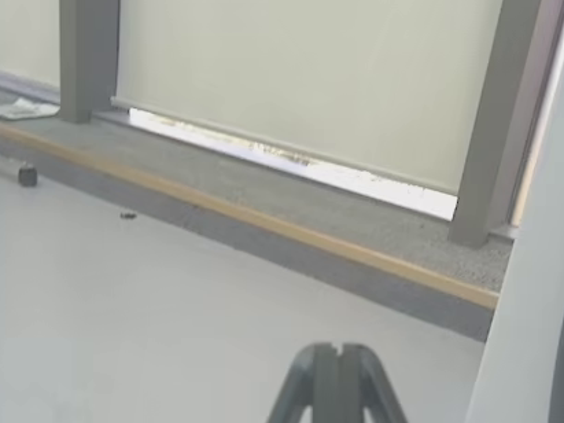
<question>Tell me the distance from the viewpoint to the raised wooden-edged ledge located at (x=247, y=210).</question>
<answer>1650 millimetres</answer>
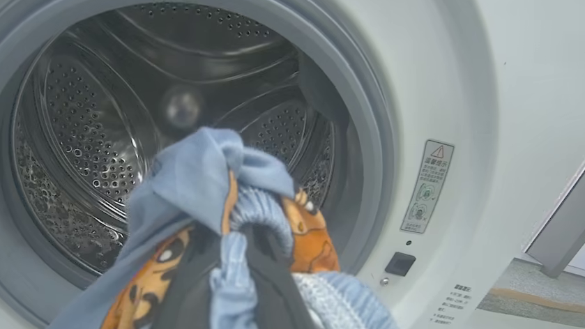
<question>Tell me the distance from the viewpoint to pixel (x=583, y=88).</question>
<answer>287 millimetres</answer>
